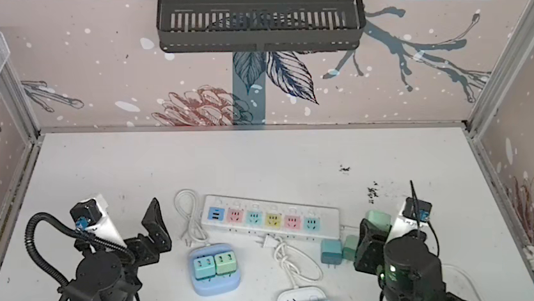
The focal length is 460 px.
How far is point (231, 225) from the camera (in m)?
1.010
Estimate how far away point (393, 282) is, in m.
0.630
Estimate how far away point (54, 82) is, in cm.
116.7
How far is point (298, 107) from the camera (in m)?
1.234
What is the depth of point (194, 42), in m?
0.931
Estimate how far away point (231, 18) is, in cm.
107.5
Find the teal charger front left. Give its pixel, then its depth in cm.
(204, 266), 89.3 cm
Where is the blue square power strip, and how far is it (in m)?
(226, 285), 0.931 m
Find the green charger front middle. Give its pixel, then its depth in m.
(223, 263), 0.903 m
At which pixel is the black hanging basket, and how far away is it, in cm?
(200, 18), 108.2 cm
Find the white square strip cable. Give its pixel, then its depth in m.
(297, 265), 0.967 m
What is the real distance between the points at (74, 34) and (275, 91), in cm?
50.7
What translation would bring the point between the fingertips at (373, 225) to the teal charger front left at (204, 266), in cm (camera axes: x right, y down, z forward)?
-30.5, 8.8, 6.8
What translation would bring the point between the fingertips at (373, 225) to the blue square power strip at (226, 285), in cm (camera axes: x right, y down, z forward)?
-26.3, 13.3, 10.5
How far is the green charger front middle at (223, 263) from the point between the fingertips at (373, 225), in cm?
29.1
